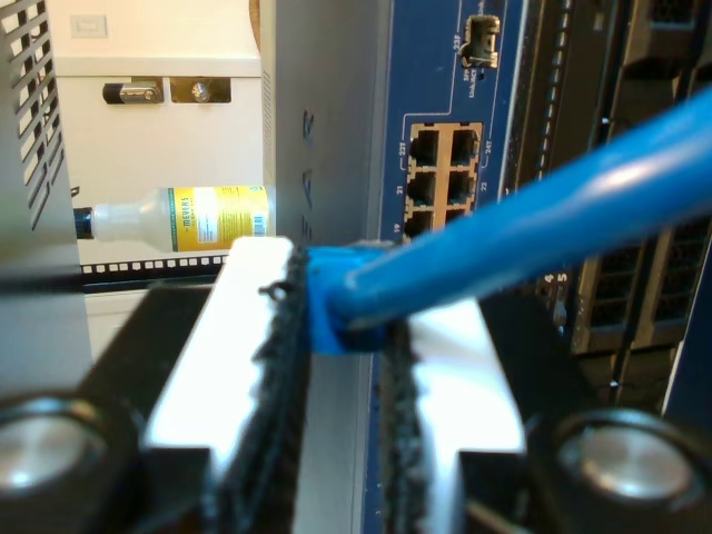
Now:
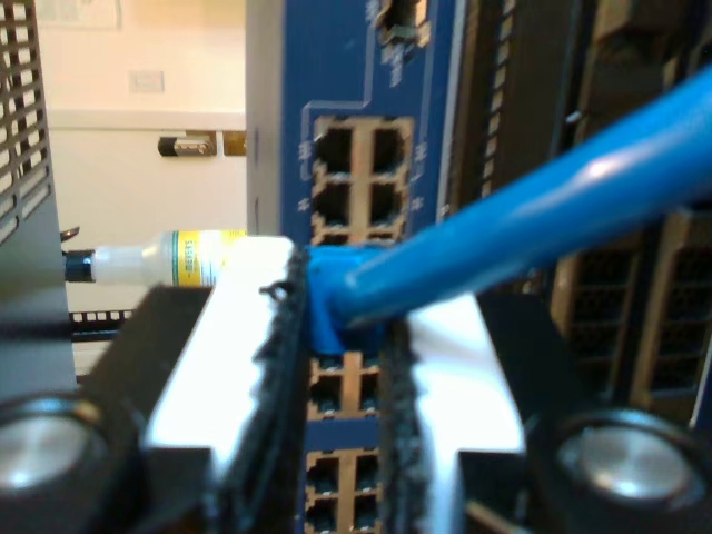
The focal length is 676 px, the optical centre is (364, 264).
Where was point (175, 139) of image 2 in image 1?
[120, 86]
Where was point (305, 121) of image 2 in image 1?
[404, 126]
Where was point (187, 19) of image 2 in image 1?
out of view
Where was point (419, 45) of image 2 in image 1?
[492, 66]
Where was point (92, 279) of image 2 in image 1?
[92, 236]
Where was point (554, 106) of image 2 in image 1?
[592, 114]
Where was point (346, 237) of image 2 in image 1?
[430, 213]
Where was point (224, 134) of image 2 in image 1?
[171, 79]
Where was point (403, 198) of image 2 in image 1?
[473, 182]
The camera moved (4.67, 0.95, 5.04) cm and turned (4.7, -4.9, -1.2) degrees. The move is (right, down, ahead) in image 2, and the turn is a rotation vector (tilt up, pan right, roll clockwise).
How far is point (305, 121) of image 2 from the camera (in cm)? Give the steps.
In image 1: (404, 126)
Lens distortion: small
With the camera's turn undone = (404, 126) rotated by (-4.7, 4.9, 1.2) degrees = (464, 183)
Parallax in x = 464 - 305 = 159 px
Pixels from centre = 464 - 364 = 100 px
Depth = (focal length * move right - pixels from centre * move ahead) / parallax = (676 * 4.67 - 100 * 5.04) / 159 = (3156.92 - 504) / 159 = 2652.92 / 159 = 16.7 cm
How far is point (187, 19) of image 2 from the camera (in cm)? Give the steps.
In image 1: out of view, so can't triangulate
Depth by eye ≈ 235.5 cm
